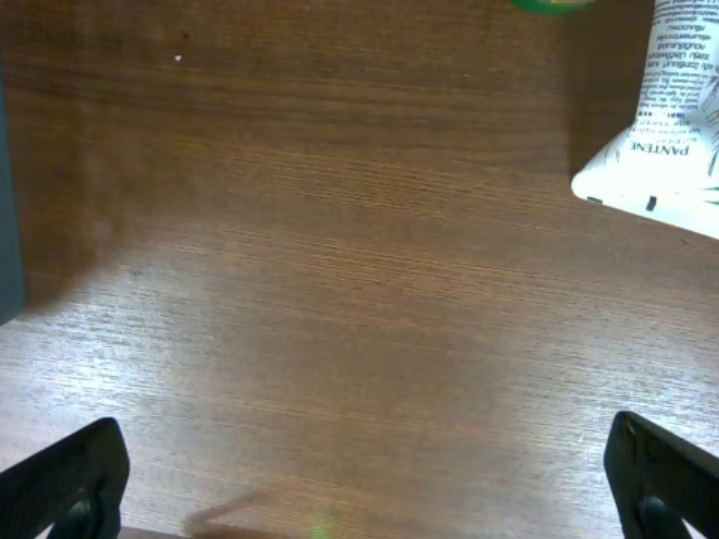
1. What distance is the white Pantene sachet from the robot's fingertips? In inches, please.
Around 7.2 in
